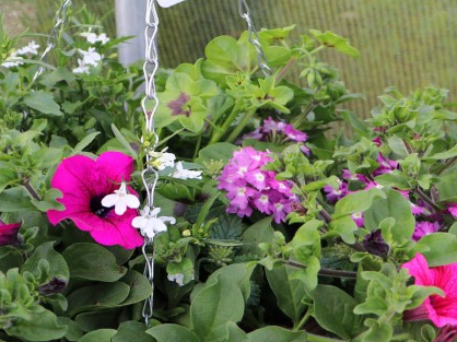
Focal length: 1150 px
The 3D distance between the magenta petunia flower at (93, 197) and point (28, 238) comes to 53 mm.
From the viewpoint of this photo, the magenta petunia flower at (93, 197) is 796 mm away.
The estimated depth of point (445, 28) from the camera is 1301 mm.
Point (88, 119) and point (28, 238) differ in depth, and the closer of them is point (28, 238).
